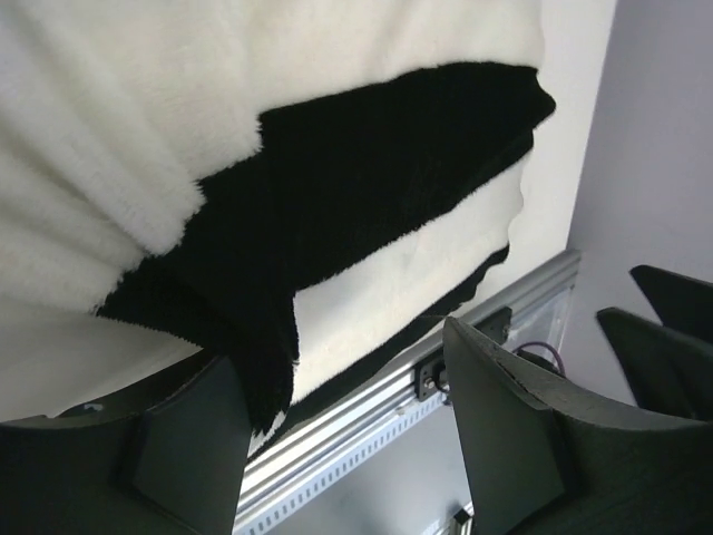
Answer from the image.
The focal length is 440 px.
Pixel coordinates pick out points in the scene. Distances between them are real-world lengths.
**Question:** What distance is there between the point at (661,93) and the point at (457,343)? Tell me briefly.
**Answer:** Estimated: 64.9 cm.

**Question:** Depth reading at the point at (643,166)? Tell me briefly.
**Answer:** Its depth is about 62.5 cm.

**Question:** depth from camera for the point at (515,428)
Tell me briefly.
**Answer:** I'd estimate 8.2 cm.

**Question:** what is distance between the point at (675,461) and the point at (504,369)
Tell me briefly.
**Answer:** Close to 5.0 cm.

